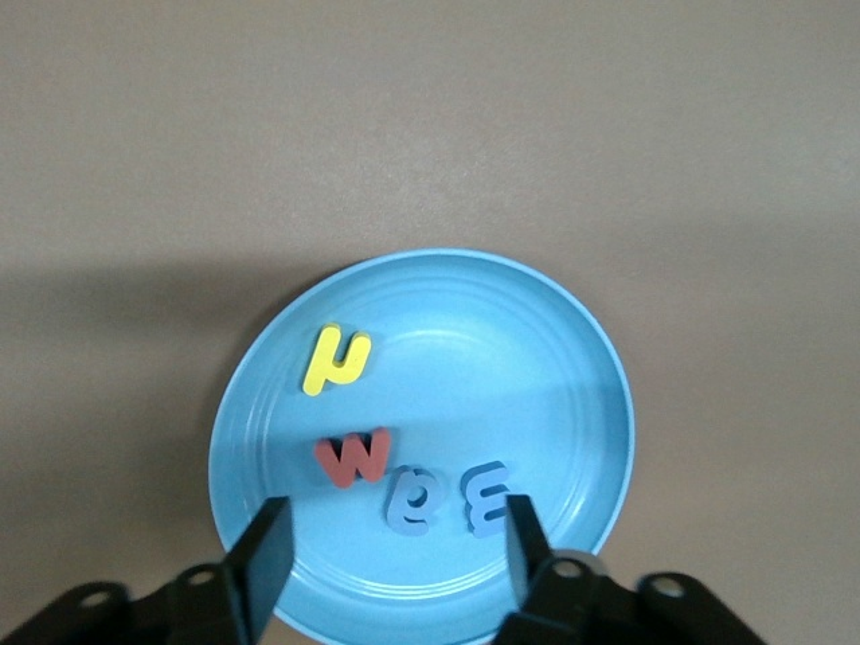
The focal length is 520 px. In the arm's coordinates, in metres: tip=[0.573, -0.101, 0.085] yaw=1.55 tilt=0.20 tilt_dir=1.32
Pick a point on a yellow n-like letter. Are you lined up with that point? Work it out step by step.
Yellow n-like letter: at (329, 360)
Where the gripper would land: (373, 420)
Gap right in the picture ~ -0.019 m
Gap up in the picture ~ 0.032 m
Picture right, in the arm's axes = (cos(yaw), sin(yaw)) = (cos(1.55), sin(1.55)) = (0.021, 1.000)
Picture up, in the arm's axes = (-sin(yaw), cos(yaw)) = (-1.000, 0.021)
Move = gap right * picture right + gap up * picture up = -0.019 * (0.021, 1.000) + 0.032 * (-1.000, 0.021) = (-0.032, -0.018) m
New position = tip + move = (0.573, -0.101) + (-0.032, -0.018) = (0.541, -0.119) m
Length of the move = sqrt((-0.032)**2 + (-0.018)**2) = 0.037 m
Lined up (within 0.02 m)? 0.037 >= 0.02, so no
